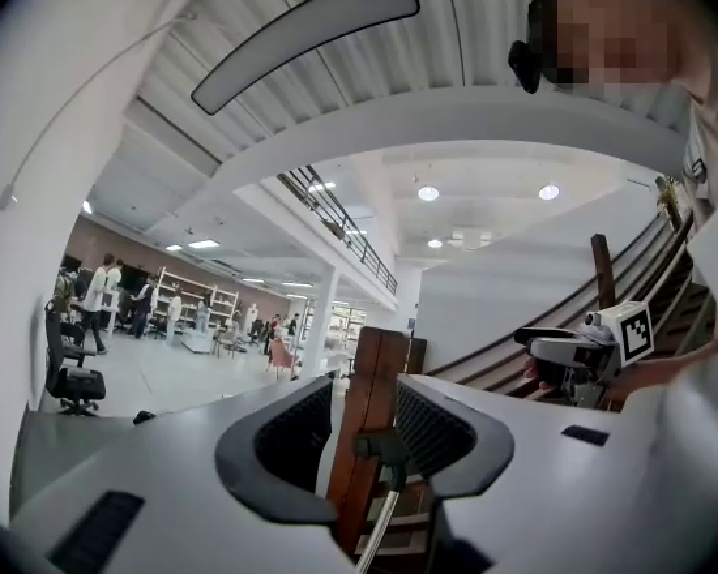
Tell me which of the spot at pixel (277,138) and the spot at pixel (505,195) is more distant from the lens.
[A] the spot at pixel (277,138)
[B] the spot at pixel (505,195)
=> [B] the spot at pixel (505,195)
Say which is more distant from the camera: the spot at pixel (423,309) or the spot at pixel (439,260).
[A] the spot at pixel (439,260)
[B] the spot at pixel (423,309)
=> [A] the spot at pixel (439,260)
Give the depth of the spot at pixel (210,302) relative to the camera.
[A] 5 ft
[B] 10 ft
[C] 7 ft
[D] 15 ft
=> [D] 15 ft
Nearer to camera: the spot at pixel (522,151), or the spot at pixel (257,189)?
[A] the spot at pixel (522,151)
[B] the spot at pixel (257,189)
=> [B] the spot at pixel (257,189)
